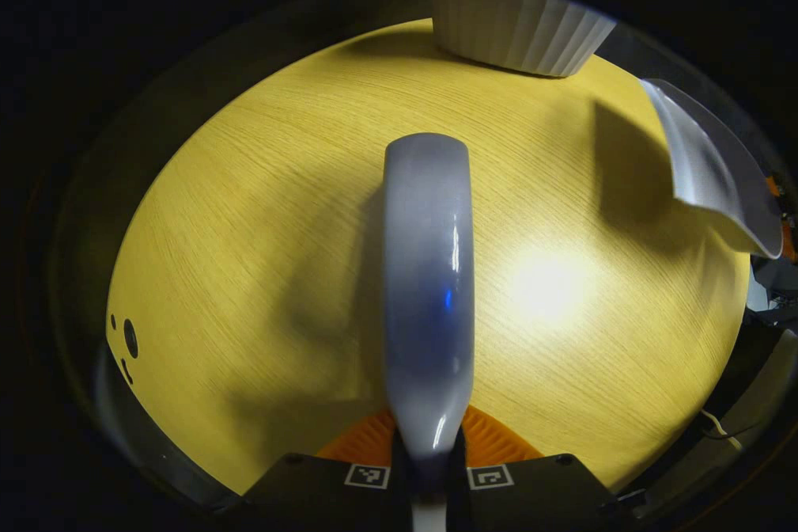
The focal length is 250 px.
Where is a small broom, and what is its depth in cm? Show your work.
Location: (429, 276)
Opposite edges: (384, 350), (473, 350)
Size in pixels = 473 - 384 = 89 px
Physical size ≈ 3.3 cm
Distance = focal length * physical size / size in pixels = 250 * 3.3 / 89 = 9.3 cm
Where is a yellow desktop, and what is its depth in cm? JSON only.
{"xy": [258, 235], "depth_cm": 11.5}
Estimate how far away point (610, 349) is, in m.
0.116
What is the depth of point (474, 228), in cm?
11.9
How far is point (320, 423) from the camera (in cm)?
11.3
